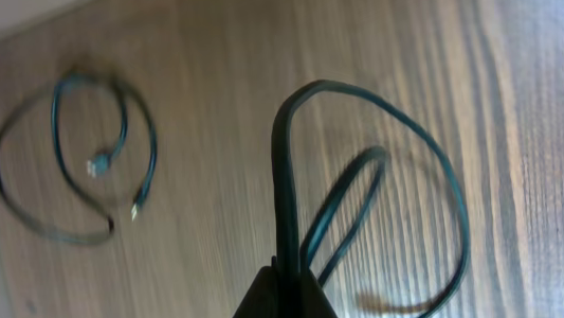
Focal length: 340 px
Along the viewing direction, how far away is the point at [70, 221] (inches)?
About 17.0 in.
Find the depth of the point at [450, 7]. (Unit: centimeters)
About 24.2 cm.
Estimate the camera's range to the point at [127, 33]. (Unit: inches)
About 13.9 in.
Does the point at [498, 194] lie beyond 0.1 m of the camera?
Yes.
